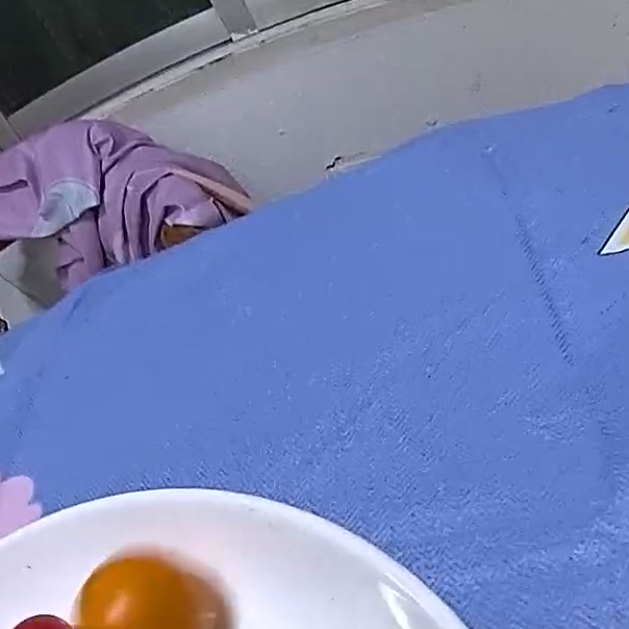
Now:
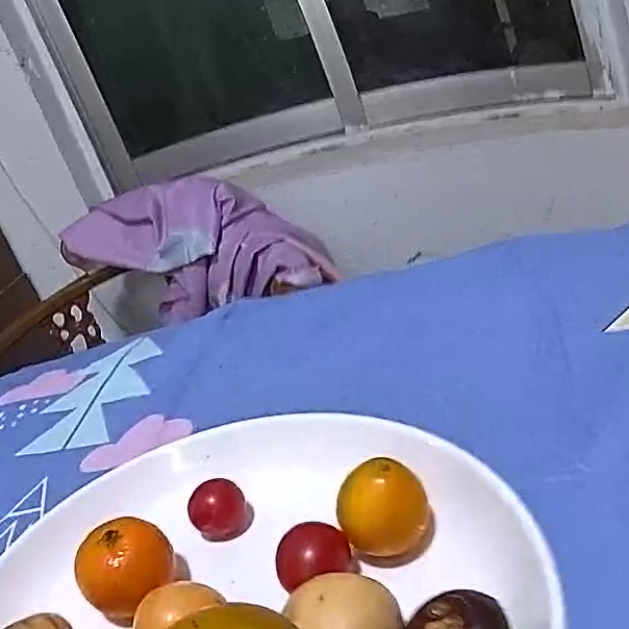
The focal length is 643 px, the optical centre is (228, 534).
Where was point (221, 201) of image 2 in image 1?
[97, 144]
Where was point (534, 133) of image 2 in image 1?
[447, 7]
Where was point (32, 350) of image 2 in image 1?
out of view
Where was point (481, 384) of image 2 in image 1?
[428, 371]
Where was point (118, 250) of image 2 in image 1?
out of view
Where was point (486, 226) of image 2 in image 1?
[409, 116]
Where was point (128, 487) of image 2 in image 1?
out of view
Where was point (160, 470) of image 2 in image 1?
out of view
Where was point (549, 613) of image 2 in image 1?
out of view
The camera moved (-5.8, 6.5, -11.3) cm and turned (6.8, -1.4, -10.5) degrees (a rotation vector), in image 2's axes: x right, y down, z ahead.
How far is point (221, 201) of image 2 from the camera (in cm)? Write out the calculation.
Same point in image 1: (97, 144)
Lens distortion: too large to triangulate
Depth by eye ≈ 92.9 cm
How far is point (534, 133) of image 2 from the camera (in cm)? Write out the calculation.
Same point in image 1: (447, 7)
Lens distortion: too large to triangulate
Depth by eye ≈ 93.3 cm
